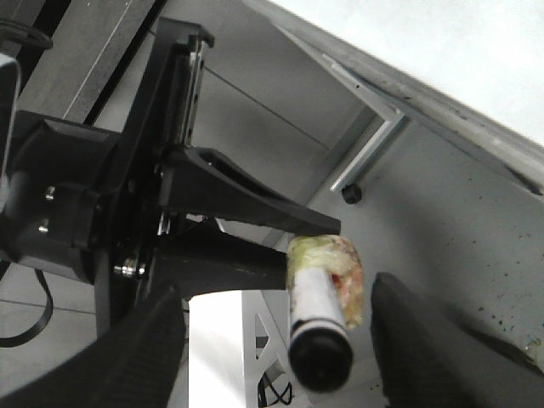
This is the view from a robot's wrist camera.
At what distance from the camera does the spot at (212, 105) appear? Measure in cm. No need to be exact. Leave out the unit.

108

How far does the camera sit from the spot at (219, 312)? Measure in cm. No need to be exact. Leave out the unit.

52

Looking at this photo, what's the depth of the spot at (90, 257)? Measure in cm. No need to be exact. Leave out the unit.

16

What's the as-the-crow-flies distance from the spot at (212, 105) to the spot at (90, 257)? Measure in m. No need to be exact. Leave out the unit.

0.97

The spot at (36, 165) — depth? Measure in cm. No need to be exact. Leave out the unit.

16

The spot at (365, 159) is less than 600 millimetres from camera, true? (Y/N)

N

